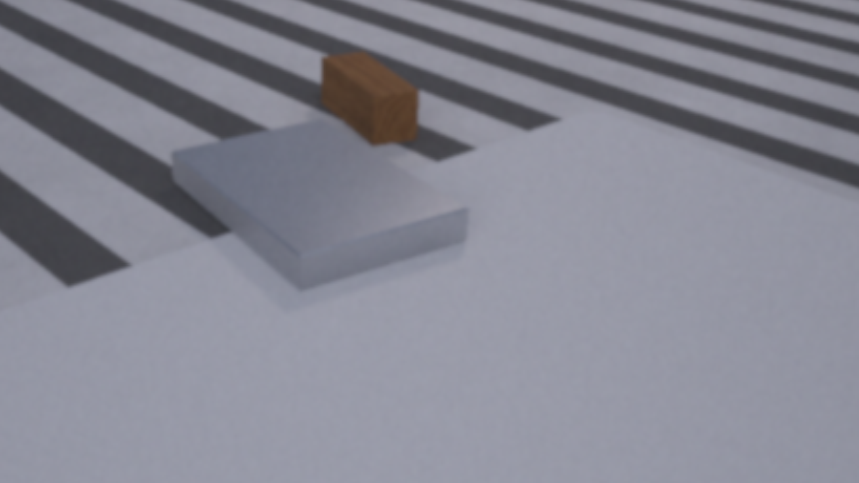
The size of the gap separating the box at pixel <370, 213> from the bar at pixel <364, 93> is 2.2 cm.
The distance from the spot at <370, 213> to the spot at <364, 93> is 10.9 cm.
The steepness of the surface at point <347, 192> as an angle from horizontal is 0 deg.
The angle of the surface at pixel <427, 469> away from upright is 90 deg.
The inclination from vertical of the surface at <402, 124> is 0 deg.
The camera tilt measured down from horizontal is 28 deg.
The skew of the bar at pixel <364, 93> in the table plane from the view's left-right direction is 62 deg.
